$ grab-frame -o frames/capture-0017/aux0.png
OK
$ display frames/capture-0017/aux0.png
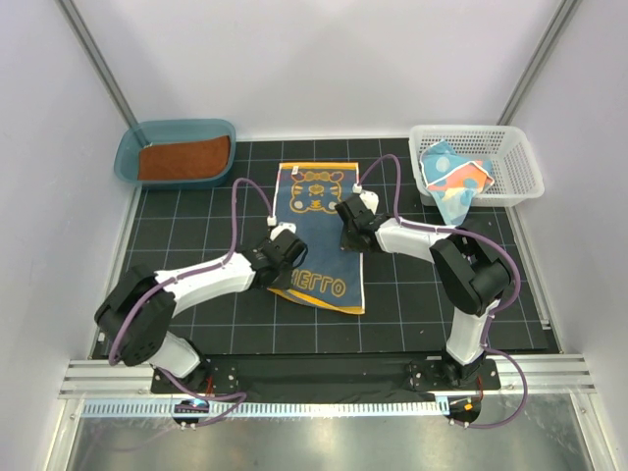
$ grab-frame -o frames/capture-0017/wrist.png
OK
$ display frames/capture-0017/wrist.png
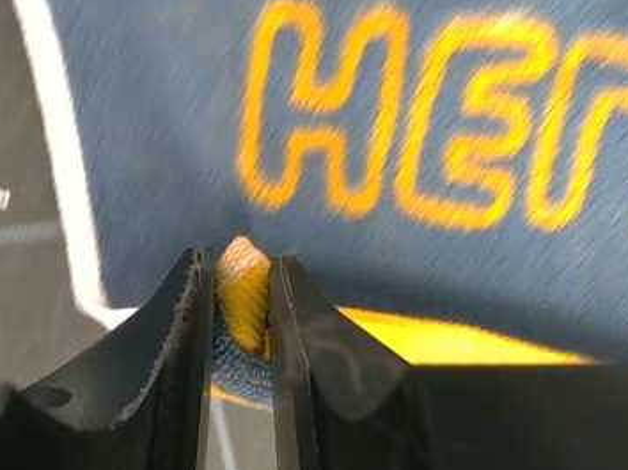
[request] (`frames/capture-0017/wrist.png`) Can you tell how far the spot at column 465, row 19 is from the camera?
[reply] I'd say 15.7 centimeters.
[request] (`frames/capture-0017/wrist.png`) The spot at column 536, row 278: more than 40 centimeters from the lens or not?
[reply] no
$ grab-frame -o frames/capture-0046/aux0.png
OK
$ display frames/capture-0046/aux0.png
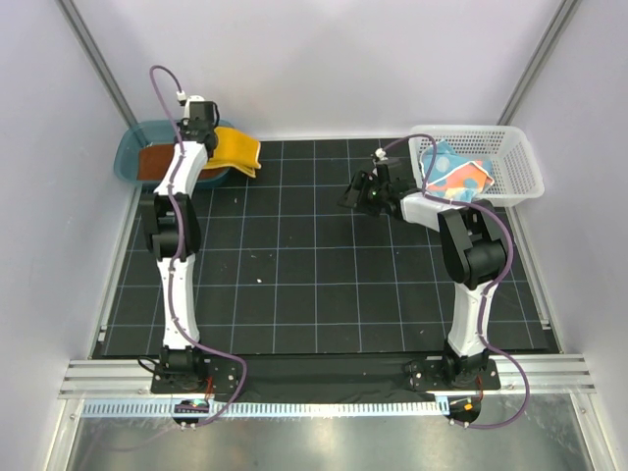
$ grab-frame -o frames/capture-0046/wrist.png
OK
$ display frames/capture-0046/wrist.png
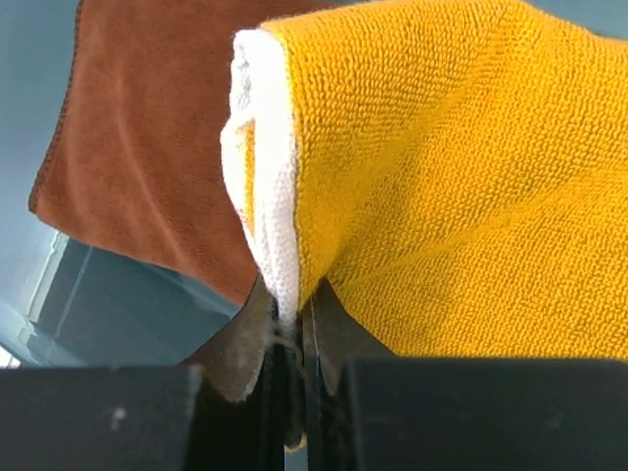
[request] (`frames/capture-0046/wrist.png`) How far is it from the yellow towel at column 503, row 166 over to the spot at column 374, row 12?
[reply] Around 5.8 centimeters.
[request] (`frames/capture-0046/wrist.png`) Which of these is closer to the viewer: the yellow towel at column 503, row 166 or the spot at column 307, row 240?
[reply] The spot at column 307, row 240 is closer to the camera.
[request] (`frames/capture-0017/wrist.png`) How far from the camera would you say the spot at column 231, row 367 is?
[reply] Roughly 15.4 centimeters from the viewpoint.
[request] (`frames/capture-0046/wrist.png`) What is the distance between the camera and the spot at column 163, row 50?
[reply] About 25.5 centimeters.
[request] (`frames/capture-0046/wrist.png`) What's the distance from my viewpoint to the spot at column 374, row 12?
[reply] It's about 11.6 centimeters away.
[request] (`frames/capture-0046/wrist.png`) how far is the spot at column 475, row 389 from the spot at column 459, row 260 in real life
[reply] Around 12.2 centimeters.
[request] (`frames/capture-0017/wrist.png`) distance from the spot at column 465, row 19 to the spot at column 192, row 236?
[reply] approx 8.3 centimeters
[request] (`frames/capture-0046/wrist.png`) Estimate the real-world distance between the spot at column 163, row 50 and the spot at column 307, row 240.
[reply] Somewhere around 18.5 centimeters.
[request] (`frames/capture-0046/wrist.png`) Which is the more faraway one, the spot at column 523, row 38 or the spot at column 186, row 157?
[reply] the spot at column 186, row 157
